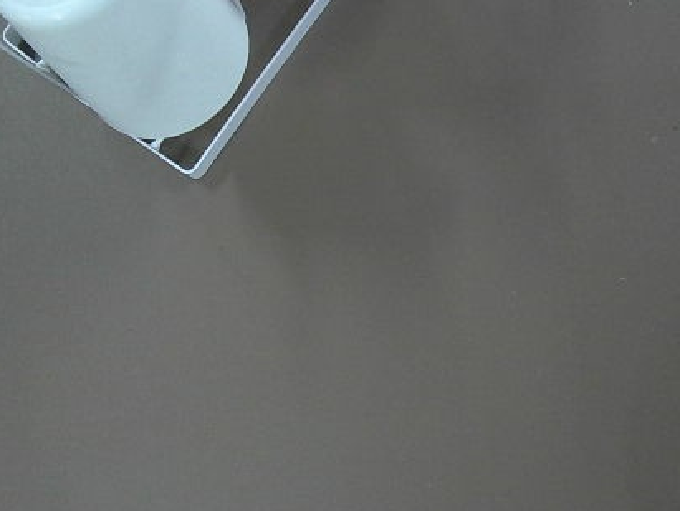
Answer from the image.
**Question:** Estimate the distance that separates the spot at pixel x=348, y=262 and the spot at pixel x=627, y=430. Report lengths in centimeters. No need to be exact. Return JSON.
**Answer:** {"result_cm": 16}

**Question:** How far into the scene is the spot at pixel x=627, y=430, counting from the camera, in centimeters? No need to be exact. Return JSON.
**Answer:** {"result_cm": 37}

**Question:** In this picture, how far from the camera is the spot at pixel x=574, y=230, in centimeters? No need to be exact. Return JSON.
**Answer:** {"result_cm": 39}

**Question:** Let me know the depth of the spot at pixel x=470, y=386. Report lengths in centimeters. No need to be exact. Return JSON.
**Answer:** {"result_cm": 39}

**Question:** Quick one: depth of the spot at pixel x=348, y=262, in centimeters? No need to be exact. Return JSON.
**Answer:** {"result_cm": 40}

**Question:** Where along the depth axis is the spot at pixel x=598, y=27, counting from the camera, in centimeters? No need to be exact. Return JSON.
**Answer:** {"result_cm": 39}

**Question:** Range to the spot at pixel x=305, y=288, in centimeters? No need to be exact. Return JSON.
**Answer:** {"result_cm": 40}

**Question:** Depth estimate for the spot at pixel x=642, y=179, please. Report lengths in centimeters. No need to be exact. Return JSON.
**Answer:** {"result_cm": 38}

